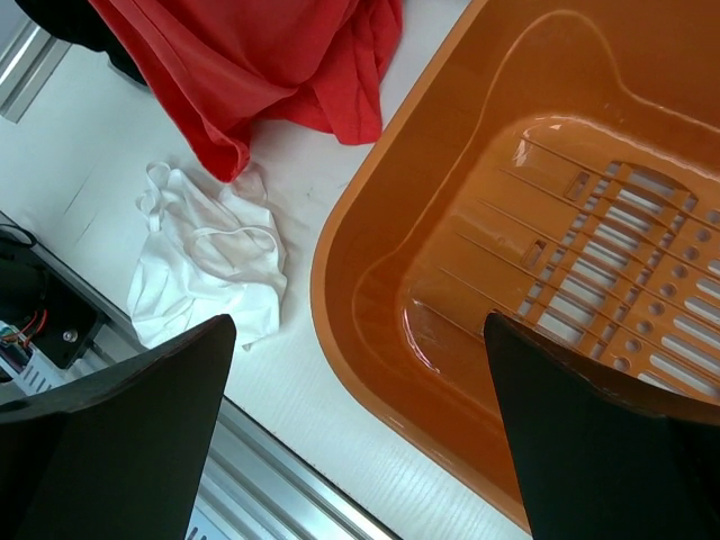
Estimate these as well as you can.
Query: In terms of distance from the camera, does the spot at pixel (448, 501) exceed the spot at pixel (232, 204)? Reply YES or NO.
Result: NO.
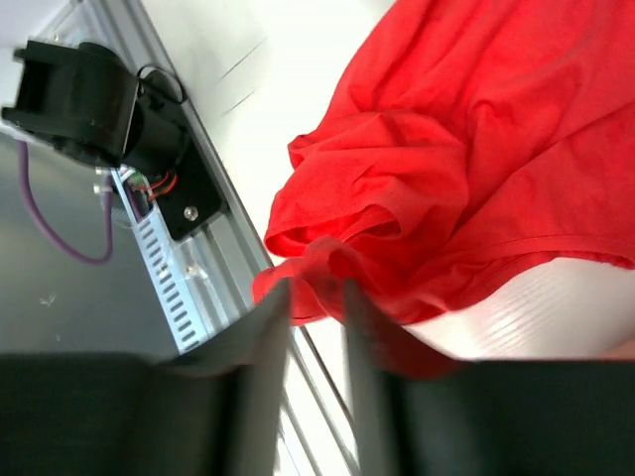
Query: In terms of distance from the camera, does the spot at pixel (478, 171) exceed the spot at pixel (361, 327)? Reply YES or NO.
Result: YES.
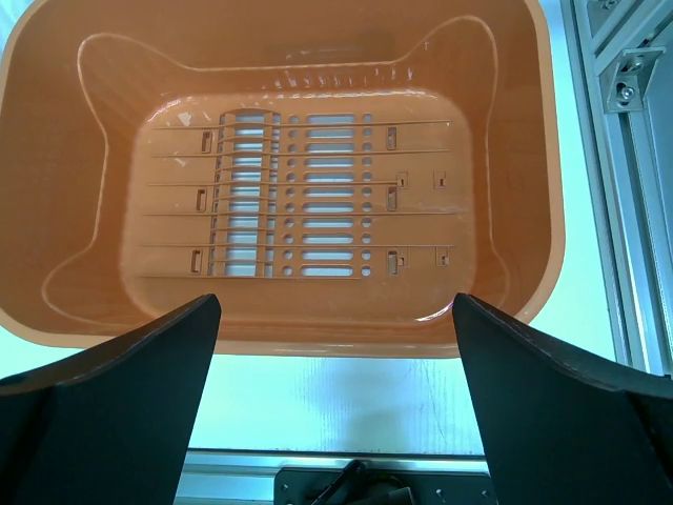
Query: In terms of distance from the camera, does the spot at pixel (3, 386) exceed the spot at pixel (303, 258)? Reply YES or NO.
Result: NO.
